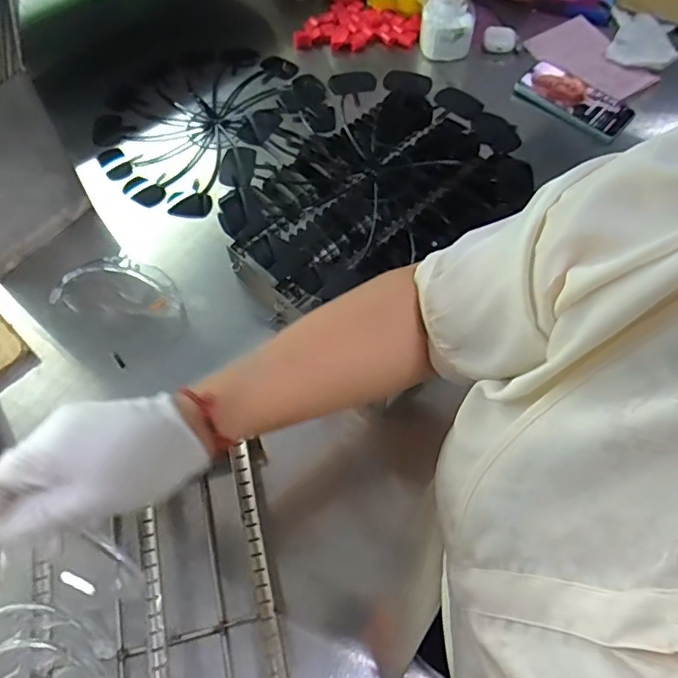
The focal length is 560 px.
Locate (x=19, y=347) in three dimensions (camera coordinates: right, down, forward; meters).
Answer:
(-0.350, 0.009, 0.608)

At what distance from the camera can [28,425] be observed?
582mm

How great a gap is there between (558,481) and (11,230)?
63.2 centimetres

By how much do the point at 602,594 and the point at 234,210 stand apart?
54.0cm

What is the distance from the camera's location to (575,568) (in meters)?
0.28

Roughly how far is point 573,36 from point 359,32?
34.0 cm

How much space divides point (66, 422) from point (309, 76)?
679 mm

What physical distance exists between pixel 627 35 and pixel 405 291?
0.75m

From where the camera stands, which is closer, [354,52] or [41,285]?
[41,285]

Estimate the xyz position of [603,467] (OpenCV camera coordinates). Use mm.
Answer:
(122, 59, 259)

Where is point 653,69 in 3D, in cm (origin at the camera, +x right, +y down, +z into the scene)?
(47.0, -40.3, 83.4)

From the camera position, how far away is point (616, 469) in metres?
0.25

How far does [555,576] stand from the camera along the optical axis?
0.949 feet

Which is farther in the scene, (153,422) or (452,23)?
(452,23)

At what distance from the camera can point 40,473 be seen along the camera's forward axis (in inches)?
12.17

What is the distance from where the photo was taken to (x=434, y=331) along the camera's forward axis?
15.61 inches

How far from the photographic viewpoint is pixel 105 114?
79.0 centimetres

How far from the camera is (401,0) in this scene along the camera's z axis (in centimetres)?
89.4

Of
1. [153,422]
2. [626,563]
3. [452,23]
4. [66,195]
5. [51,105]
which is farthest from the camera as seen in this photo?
[452,23]

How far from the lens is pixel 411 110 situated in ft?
2.21

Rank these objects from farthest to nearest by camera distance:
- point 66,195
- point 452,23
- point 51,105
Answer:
point 452,23 → point 51,105 → point 66,195

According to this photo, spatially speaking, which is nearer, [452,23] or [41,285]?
[41,285]
